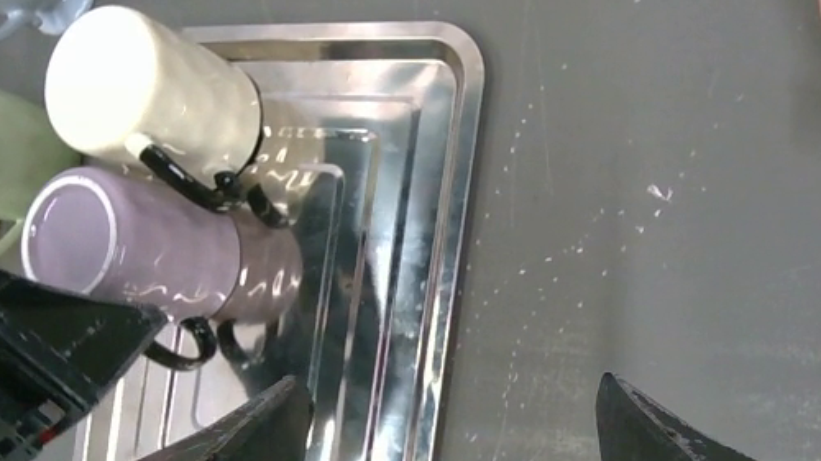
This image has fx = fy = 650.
left or right of the jaws: the white mug at 151,95 -> left
Estimate depth: the white mug at 151,95. [metres] -> 0.34
